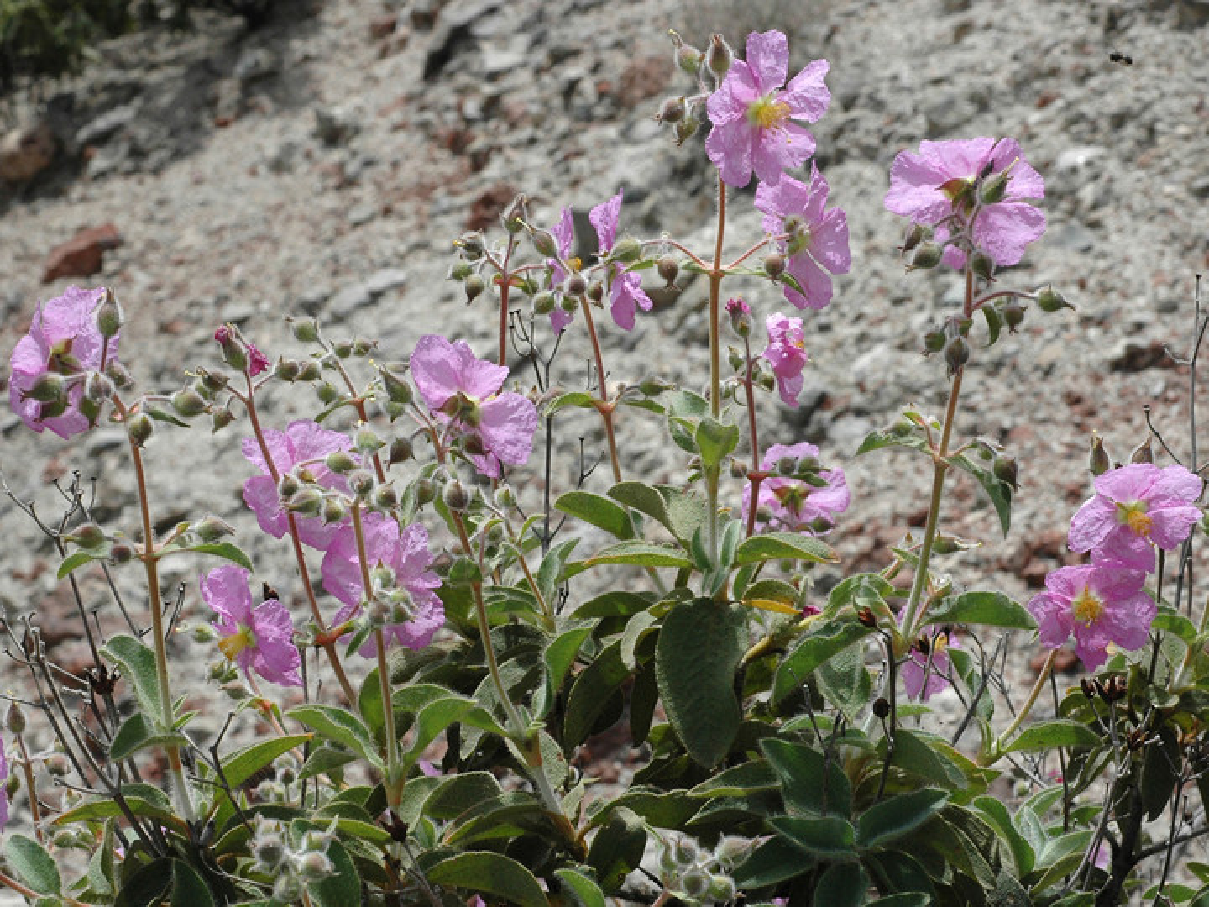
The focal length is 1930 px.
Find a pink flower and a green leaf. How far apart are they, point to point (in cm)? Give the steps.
Pink flower: pixel (966, 199), depth ≈ 51.1 cm
Green leaf: pixel (702, 674), depth ≈ 53.5 cm
Gap in the image plane ≈ 14.6 cm
Depth gap = 53.5 - 51.1 = 2.4 cm
Total distance = sqrt(gap in the image plane^2 + depth gap^2) = sqrt(14.6^2 + 2.4^2) = 14.8 cm
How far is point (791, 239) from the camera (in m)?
0.550
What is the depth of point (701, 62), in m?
0.542
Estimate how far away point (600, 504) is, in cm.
57.5
